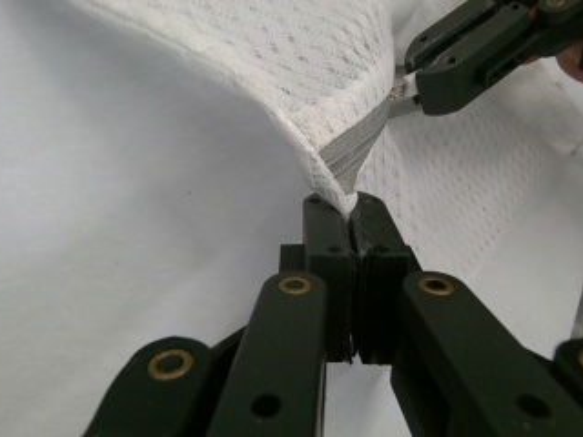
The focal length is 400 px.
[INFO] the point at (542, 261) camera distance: 8 in.
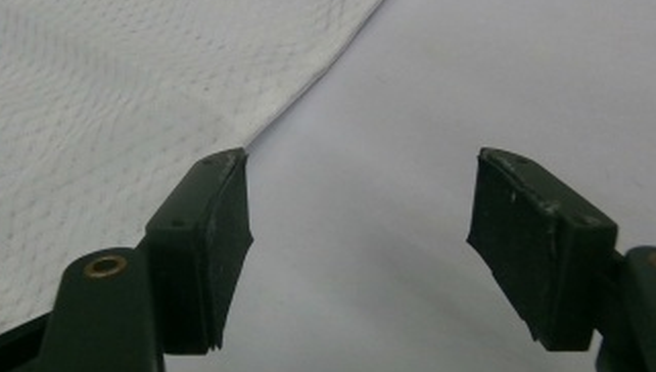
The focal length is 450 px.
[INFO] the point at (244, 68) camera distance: 7 in.
